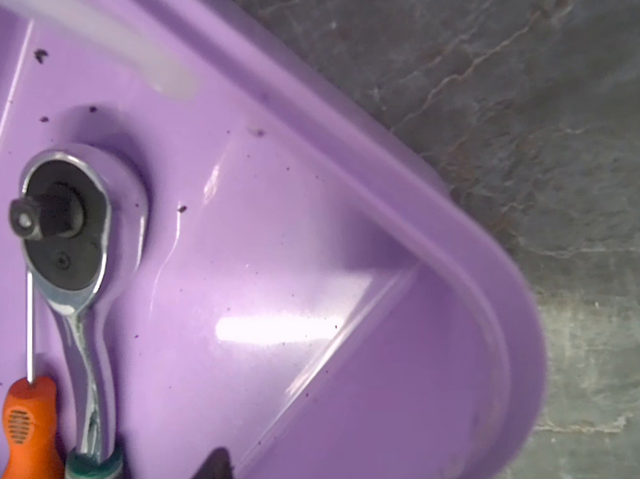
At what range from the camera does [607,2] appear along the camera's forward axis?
9.7cm

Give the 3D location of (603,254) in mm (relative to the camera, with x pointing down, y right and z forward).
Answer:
(4, 78, 114)

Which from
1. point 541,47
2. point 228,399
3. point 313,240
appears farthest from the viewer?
point 228,399

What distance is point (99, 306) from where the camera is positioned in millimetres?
136

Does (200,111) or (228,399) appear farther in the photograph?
(228,399)

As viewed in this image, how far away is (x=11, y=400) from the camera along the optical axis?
6.20 inches

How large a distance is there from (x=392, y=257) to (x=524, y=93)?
0.175 ft

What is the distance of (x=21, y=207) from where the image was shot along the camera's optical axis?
112mm

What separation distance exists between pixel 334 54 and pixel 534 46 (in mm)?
50

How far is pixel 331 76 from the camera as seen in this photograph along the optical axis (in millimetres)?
116

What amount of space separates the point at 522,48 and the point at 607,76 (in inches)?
0.84

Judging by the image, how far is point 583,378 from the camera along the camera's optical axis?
4.96 inches

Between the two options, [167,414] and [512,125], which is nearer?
[512,125]

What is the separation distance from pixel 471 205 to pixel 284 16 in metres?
0.071

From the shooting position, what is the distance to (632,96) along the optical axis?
0.334 ft

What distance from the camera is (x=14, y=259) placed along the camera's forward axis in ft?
0.501

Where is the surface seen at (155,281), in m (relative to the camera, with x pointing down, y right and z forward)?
(0.013, -0.054, 0.141)

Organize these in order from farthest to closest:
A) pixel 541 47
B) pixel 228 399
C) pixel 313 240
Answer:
1. pixel 228 399
2. pixel 313 240
3. pixel 541 47

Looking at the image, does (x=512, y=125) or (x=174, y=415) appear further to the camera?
(x=174, y=415)

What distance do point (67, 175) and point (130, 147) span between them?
0.066 ft

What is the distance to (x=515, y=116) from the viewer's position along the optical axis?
4.29 inches

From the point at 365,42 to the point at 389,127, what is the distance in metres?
0.022

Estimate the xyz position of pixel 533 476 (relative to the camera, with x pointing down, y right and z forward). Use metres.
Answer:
(0.074, 0.072, 0.140)
